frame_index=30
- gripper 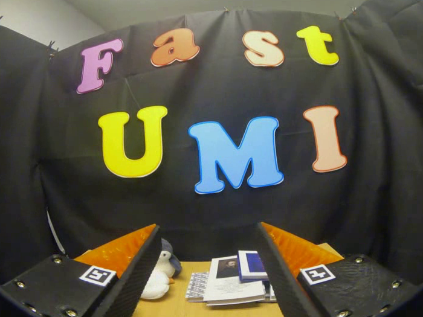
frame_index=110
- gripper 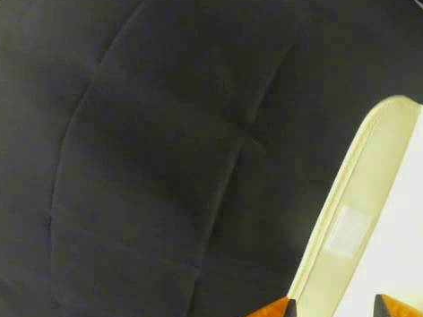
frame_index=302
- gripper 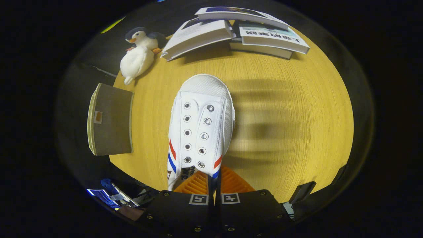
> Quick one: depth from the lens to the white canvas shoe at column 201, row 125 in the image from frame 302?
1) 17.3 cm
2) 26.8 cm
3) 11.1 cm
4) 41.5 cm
3) 11.1 cm
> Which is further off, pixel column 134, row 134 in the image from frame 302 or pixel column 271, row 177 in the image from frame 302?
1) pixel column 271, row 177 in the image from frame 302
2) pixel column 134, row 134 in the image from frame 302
2) pixel column 134, row 134 in the image from frame 302
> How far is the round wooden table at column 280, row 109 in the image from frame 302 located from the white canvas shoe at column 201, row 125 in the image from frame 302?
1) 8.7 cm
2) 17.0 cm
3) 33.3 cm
2) 17.0 cm
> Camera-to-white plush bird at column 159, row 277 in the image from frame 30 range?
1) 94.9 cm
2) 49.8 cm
2) 49.8 cm
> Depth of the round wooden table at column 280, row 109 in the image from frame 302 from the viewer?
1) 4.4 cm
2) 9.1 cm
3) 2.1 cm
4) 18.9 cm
4) 18.9 cm
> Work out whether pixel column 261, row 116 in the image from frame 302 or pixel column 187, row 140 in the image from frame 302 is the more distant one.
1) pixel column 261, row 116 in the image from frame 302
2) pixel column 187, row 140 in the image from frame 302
1) pixel column 261, row 116 in the image from frame 302
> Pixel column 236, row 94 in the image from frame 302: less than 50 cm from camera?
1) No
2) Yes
2) Yes
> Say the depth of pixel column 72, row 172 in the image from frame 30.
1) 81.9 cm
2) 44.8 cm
1) 81.9 cm
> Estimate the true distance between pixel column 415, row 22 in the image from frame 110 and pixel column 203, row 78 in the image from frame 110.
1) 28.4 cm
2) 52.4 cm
2) 52.4 cm
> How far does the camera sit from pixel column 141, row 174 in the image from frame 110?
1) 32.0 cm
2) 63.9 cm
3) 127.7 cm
2) 63.9 cm
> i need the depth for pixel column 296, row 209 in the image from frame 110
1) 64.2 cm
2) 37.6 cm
1) 64.2 cm
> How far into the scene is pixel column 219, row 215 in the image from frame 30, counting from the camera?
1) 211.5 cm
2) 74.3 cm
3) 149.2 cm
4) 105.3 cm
2) 74.3 cm
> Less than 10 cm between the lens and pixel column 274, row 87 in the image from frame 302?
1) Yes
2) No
2) No
